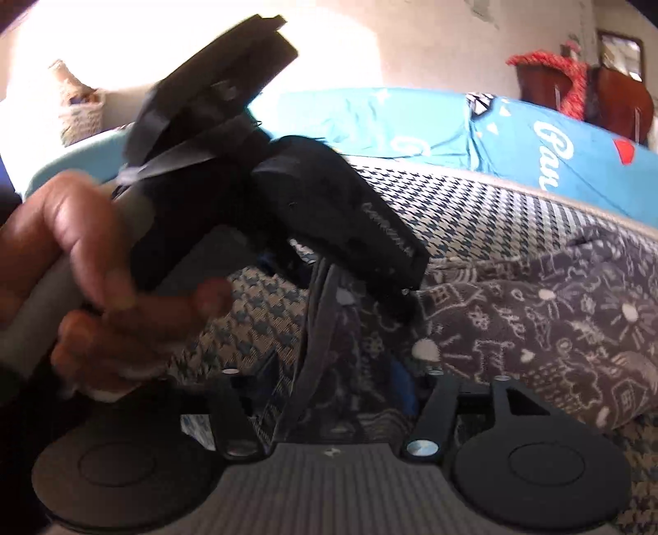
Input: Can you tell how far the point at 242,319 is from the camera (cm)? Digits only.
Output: 24.5
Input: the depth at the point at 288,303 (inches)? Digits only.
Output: 10.1
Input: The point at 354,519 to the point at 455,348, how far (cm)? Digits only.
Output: 14.4
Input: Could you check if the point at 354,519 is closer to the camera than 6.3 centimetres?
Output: Yes.
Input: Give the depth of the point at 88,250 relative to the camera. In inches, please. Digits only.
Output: 3.0
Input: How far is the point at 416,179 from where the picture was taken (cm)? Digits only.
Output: 49.8
